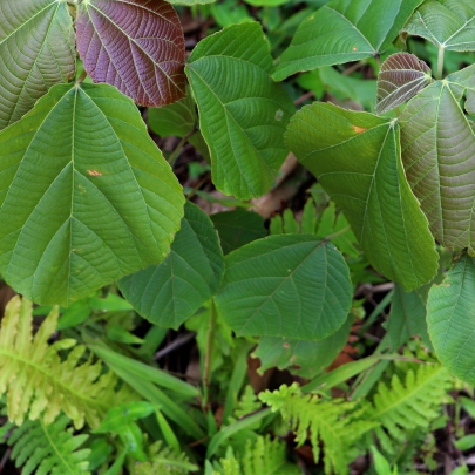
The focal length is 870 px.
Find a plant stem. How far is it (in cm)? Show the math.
Location: (209, 351)
Edge pixels: (205, 405), (212, 299)
Size in the image = √((212 - 205)² + (405 - 299)²) = 106 px
Actual size ≈ 8.7 cm
Distance = focal length · actual size / size in the image = 870 · 8.7 / 106 = 71.4 cm
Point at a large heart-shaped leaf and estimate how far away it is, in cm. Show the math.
Location: (75, 195)
Edge pixels: (31, 298), (120, 94)
Size in the image = √((120 - 31)² + (298 - 94)²) = 223 px
Actual size ≈ 13.7 cm
Distance = focal length · actual size / size in the image = 870 · 13.7 / 223 = 53.4 cm
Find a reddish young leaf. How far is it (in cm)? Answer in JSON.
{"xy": [131, 43], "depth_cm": 53.3}
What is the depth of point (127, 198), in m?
0.541
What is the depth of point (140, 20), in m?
0.537
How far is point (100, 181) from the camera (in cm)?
54.0
